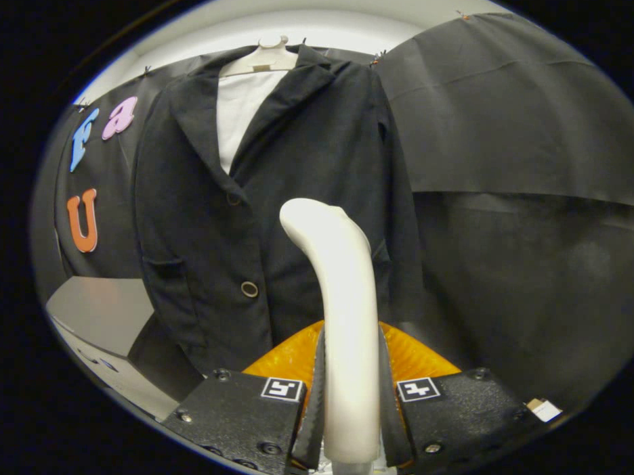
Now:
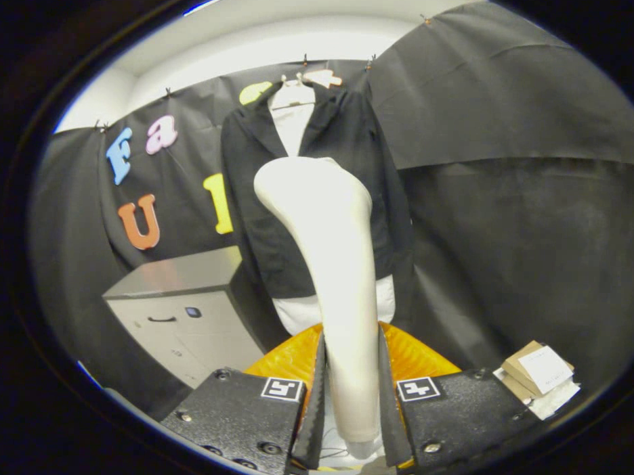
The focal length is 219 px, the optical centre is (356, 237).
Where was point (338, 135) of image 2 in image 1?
[322, 120]
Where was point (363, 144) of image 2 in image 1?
[366, 140]
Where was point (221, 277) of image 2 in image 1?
[129, 341]
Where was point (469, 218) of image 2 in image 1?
[493, 274]
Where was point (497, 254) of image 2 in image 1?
[522, 324]
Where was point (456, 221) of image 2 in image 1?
[472, 275]
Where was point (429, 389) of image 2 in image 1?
on the gripper
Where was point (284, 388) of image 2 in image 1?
on the gripper
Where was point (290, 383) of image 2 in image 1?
on the gripper
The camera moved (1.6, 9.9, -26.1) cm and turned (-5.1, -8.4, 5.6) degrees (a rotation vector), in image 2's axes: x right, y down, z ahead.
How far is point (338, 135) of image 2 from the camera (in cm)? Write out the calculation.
In image 1: (322, 120)
Lens distortion: too large to triangulate
Depth by eye ≈ 50.5 cm
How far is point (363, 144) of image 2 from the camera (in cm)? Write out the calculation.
In image 1: (366, 140)
Lens distortion: too large to triangulate
Depth by eye ≈ 52.4 cm
